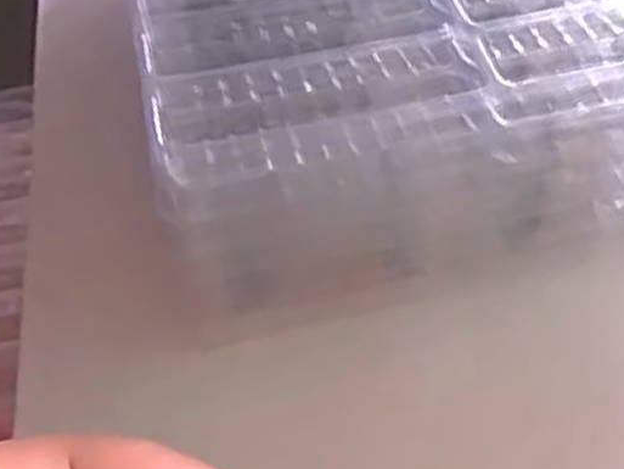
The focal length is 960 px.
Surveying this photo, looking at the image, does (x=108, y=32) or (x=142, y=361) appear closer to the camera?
(x=142, y=361)

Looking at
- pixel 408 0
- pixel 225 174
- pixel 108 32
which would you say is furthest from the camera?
pixel 108 32

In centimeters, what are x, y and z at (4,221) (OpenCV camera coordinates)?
(-27.6, -1.5, 91.3)

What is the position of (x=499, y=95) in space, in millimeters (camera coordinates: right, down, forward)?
(95, -70, 473)

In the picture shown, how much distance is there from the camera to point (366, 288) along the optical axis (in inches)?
21.54

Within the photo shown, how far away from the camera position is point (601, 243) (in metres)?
0.571

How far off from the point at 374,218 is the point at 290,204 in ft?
0.159

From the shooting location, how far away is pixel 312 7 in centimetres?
55.9

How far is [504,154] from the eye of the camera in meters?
0.495

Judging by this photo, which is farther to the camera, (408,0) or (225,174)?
(408,0)

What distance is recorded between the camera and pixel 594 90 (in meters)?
0.495

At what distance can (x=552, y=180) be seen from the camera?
526 mm

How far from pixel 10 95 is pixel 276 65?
563 millimetres

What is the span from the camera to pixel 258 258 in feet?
1.685

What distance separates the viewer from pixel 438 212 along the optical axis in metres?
0.521

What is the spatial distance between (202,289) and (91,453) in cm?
14.3

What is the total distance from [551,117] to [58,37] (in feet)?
1.530

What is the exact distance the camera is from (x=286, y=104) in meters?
0.516

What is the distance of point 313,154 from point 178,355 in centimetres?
15.0

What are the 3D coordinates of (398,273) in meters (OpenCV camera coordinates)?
(0.050, 0.021, 0.544)

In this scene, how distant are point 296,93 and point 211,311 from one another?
127mm

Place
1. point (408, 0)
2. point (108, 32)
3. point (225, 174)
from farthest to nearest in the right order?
point (108, 32) → point (408, 0) → point (225, 174)

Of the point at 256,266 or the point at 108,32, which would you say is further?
the point at 108,32
